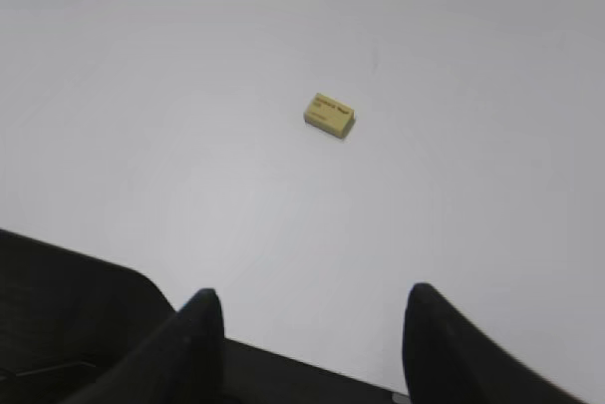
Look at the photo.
In which direction and by how much should the end effector translate sideways to align with the eraser at (x=326, y=114) in centimeters? Right: 1.2cm.
Tell me whether the jaws would still fall short of the eraser at (x=326, y=114) once pushed 50cm along their axis. Yes or no? No.
